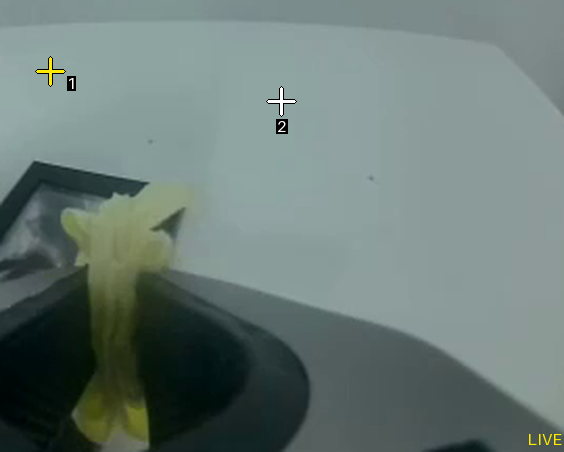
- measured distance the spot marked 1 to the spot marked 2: 266 mm
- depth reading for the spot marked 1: 264 mm
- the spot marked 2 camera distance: 282 mm
